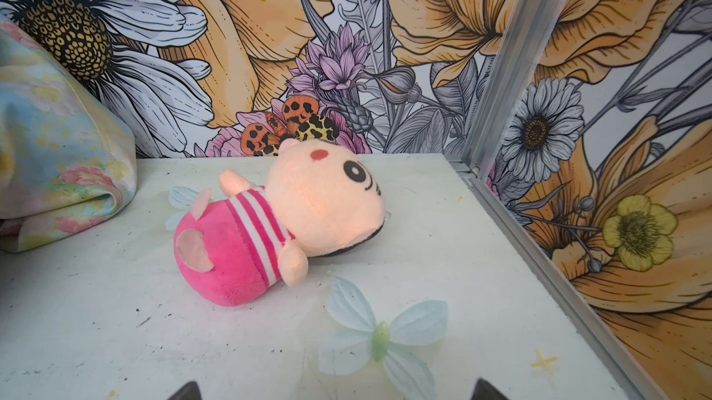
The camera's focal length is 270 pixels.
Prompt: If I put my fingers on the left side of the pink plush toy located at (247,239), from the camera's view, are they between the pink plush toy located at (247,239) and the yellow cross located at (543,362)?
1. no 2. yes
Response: 1

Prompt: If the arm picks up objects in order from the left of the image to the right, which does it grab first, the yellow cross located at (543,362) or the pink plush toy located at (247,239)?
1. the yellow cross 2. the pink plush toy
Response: 2

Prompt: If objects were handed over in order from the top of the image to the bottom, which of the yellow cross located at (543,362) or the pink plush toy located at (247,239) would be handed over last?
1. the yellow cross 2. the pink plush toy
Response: 1

